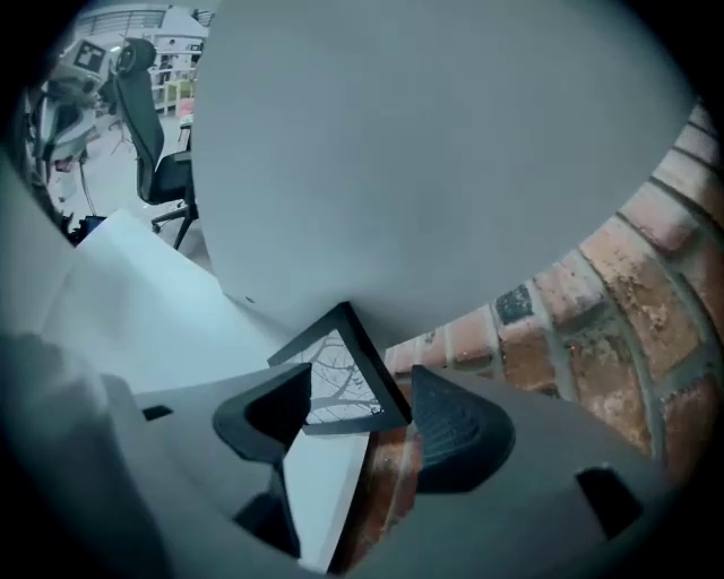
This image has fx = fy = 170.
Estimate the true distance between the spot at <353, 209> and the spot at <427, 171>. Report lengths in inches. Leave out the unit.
1.7
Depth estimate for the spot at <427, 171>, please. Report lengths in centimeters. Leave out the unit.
6.6
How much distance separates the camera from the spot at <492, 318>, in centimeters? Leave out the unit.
17.0
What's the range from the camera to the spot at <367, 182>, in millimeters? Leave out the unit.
77
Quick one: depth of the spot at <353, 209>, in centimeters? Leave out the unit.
9.0
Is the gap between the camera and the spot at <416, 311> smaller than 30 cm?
Yes.
